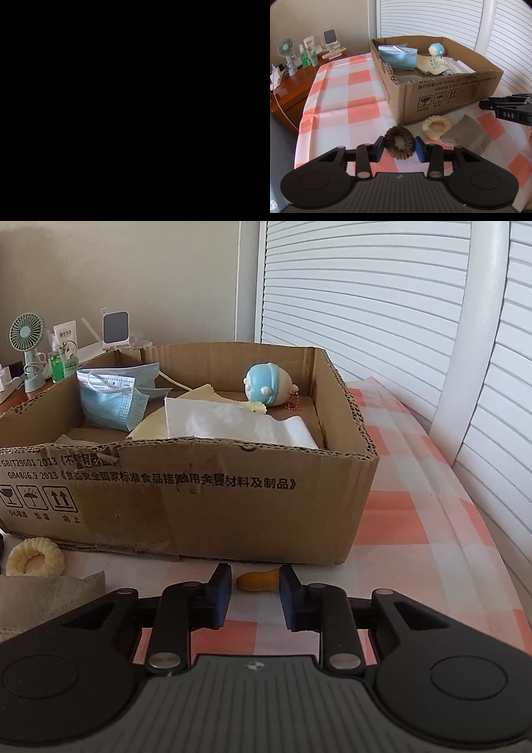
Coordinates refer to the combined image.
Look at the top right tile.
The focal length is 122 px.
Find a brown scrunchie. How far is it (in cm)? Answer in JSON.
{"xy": [399, 145], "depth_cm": 15.1}
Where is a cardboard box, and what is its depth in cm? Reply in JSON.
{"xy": [433, 96], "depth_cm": 15.9}
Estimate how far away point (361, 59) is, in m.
0.351
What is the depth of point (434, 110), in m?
0.184
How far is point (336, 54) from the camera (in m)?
0.524
